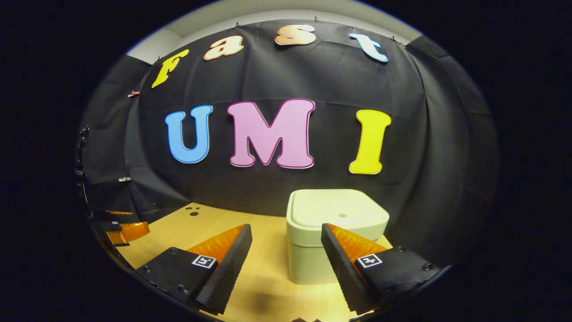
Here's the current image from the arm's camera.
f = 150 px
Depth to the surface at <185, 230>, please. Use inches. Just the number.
20.1

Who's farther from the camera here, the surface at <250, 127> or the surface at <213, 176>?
surface at <213, 176>

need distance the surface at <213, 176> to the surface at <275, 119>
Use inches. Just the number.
16.9

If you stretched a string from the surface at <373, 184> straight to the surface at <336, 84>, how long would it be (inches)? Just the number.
20.2

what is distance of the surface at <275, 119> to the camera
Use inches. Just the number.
20.4

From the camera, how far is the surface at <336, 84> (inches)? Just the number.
17.7

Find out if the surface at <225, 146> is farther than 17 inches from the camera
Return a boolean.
true

